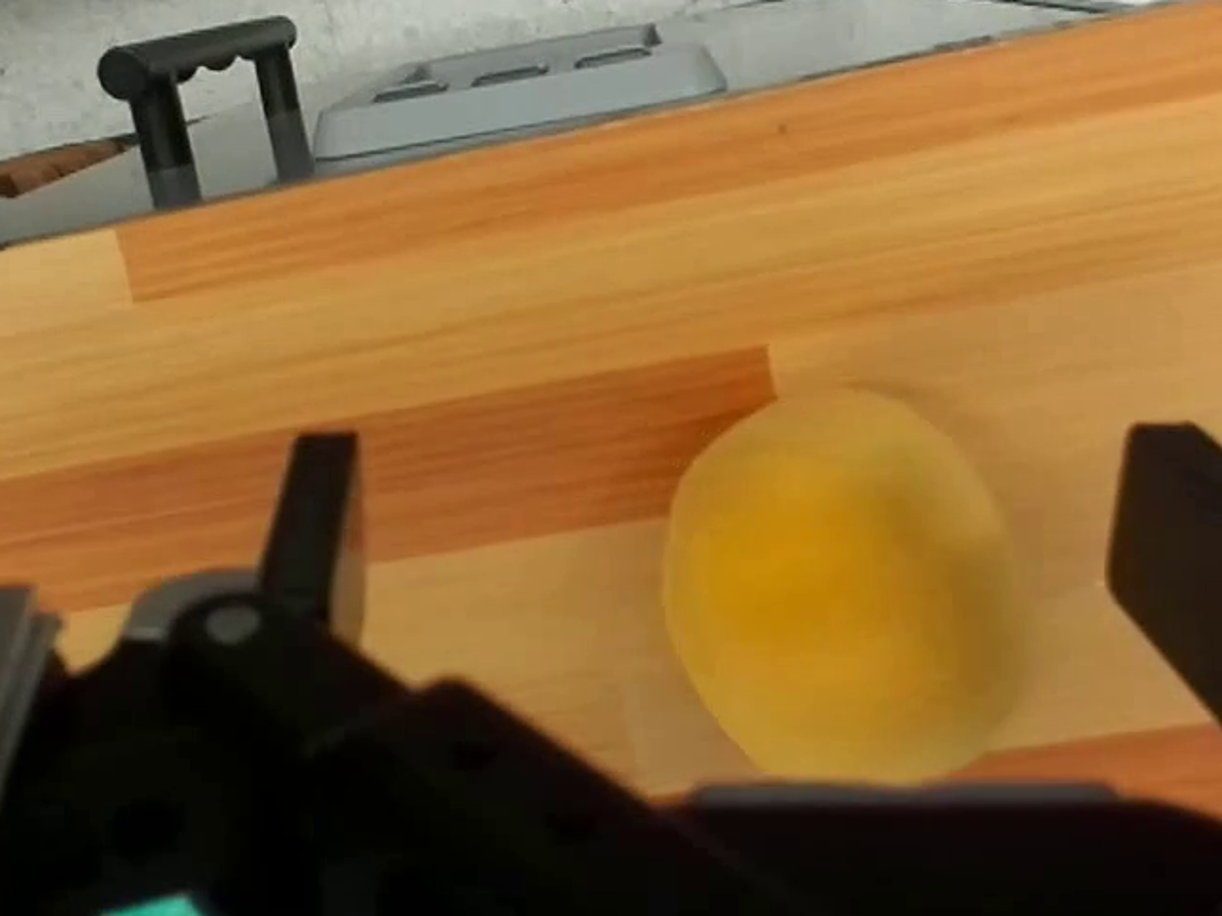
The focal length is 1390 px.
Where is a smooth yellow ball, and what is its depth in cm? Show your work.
Location: (846, 622)
Edge pixels: (671, 634), (1007, 550)
Apparent size = sqrt((1007 - 671)^2 + (634 - 550)^2) = 346 px
True size: about 5.9 cm
Distance = focal length * true size / apparent size = 1390 * 5.9 / 346 = 23.7 cm
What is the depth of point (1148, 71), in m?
0.244
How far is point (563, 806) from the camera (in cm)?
8.7
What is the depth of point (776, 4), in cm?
77.1
